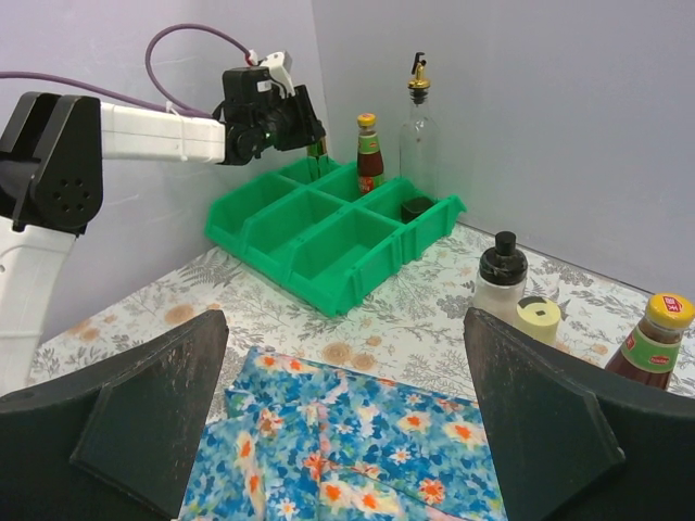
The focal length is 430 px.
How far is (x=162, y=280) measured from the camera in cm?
76.5

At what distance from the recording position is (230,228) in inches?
33.42

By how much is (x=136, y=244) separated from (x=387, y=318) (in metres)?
0.47

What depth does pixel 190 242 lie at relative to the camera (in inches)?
32.81

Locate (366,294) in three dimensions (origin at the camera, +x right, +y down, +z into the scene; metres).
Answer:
(0.029, 0.046, 0.667)

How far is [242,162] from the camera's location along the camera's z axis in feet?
1.92

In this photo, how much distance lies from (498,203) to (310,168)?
1.240 feet

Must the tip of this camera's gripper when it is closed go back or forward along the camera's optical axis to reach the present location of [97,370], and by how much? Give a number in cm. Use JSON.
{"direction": "back", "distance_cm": 6.0}

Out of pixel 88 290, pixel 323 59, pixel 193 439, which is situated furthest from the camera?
pixel 323 59

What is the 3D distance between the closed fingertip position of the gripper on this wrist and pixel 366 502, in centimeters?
34.8

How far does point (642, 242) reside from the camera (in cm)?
61.2

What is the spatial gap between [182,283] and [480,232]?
54.2cm

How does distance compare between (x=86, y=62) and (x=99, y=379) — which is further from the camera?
(x=86, y=62)

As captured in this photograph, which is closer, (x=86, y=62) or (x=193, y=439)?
(x=193, y=439)

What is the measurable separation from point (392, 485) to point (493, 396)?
36.4 centimetres

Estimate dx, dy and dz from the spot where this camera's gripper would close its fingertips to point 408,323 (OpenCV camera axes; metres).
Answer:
(0.090, 0.066, 0.471)

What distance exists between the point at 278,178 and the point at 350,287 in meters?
0.34

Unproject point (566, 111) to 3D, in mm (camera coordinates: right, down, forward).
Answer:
(310, -219, 599)

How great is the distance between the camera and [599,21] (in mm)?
521

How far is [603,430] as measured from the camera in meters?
0.07

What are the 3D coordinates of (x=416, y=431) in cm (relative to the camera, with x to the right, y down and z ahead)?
(7.7, 18.7, 47.7)

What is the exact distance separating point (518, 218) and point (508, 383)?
0.69 meters

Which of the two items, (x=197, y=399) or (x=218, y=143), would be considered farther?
(x=218, y=143)

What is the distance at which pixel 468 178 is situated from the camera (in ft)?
2.53

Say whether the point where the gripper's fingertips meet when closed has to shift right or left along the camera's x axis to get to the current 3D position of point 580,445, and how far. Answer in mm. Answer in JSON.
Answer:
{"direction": "right", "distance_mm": 43}

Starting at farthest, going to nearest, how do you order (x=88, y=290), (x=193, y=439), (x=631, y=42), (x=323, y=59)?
(x=323, y=59), (x=88, y=290), (x=631, y=42), (x=193, y=439)

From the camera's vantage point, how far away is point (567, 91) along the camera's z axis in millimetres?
586
